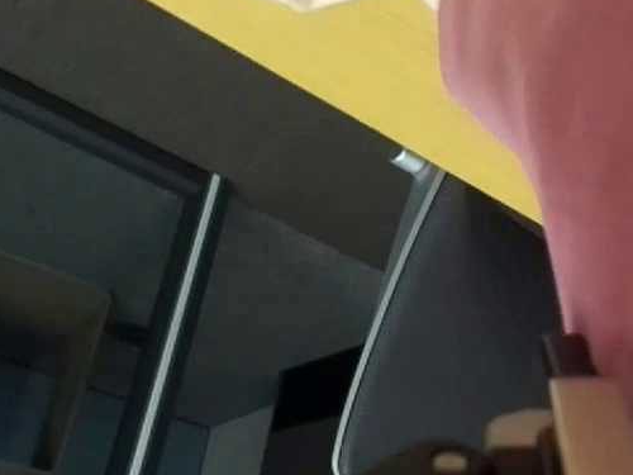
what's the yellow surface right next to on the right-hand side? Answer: the pink material
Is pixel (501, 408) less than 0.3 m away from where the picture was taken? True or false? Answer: false
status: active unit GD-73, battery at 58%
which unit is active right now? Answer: the active unit is GD-73.
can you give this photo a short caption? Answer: a tilted view of a yellow surface, some pink material and dark panels with pale edges.
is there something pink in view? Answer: yes, on the right side
